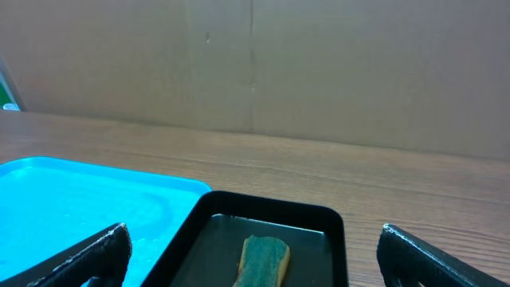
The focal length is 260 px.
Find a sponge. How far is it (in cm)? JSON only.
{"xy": [263, 259], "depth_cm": 27.2}
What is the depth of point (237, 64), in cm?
59.2
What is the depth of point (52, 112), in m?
0.789
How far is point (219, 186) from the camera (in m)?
0.446
